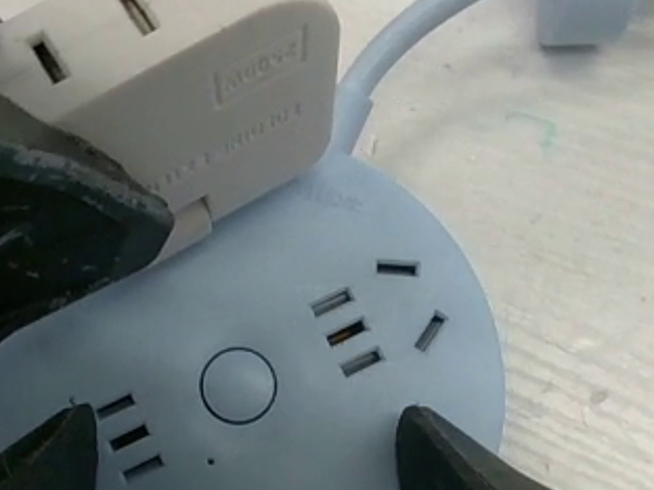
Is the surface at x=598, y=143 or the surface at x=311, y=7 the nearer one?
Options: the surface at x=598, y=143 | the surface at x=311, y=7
the surface at x=311, y=7
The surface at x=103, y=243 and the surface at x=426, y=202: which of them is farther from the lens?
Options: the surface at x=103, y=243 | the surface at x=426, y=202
the surface at x=426, y=202
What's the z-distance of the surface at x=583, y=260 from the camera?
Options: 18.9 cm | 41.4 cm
18.9 cm
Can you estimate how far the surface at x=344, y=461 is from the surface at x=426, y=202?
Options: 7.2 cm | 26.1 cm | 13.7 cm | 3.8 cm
7.2 cm
